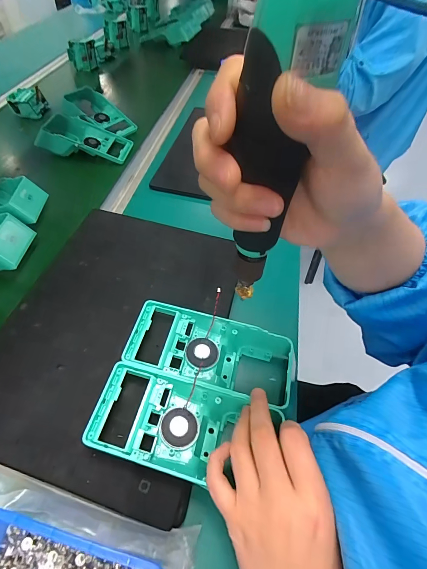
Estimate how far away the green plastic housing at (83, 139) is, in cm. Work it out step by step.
Edge pixels: (42, 126), (124, 161)
True size ≈ 18.7 cm
Size in the image = √((124 − 42)² + (161 − 126)²) = 89 px
Focal length ≈ 310 px
Distance = focal length × true size / size in the image = 310 × 18.7 / 89 = 65.1 cm
